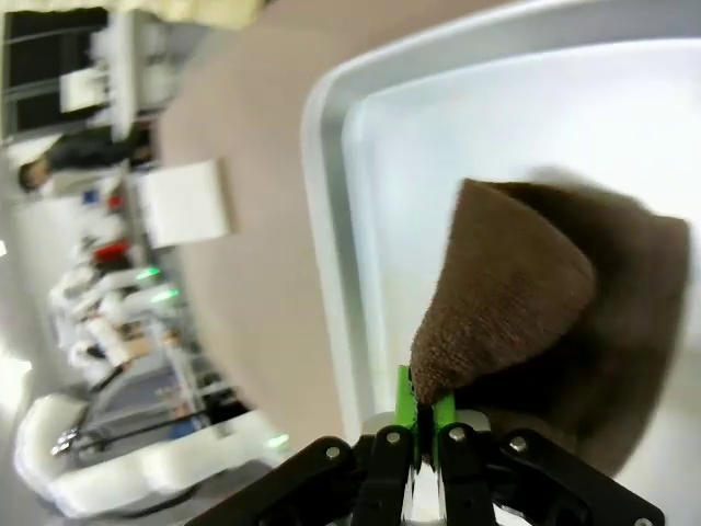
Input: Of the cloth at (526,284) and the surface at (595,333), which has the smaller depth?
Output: the cloth at (526,284)
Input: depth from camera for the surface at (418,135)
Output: 21.8 cm
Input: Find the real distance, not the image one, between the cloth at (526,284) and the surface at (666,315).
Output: 7.7 cm
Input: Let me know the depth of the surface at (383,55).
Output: 19.3 cm
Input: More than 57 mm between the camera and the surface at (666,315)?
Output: yes
